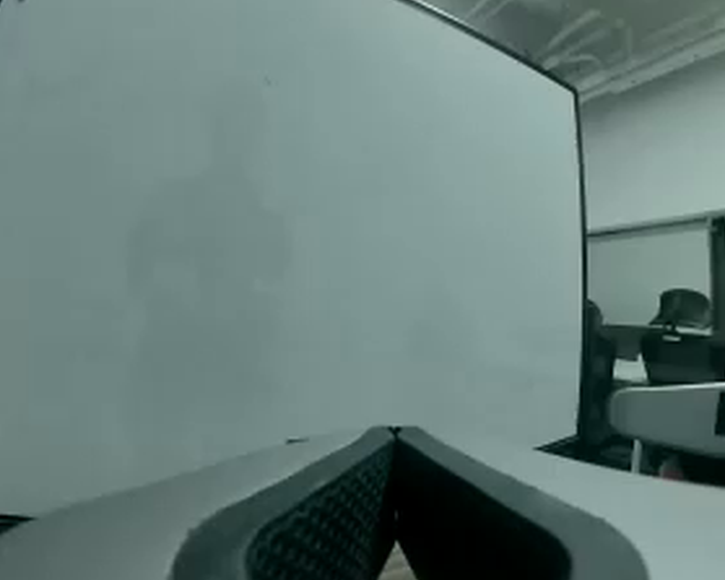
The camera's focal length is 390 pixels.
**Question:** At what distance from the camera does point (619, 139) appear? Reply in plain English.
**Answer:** It's 236.4 cm away.

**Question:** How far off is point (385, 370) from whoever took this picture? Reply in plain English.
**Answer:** Point (385, 370) sits about 54.6 cm away.

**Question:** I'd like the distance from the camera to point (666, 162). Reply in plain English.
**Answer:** That's 208.1 cm.

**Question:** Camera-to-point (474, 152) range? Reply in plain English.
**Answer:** Looks like 61.3 cm.

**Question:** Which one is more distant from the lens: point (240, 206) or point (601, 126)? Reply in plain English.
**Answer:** point (601, 126)

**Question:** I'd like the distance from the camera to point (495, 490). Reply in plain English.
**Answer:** About 7.5 cm.

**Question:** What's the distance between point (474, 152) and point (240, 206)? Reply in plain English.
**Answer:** approx 39.4 cm

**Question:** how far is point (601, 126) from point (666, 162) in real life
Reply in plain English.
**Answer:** Approximately 60.4 cm.

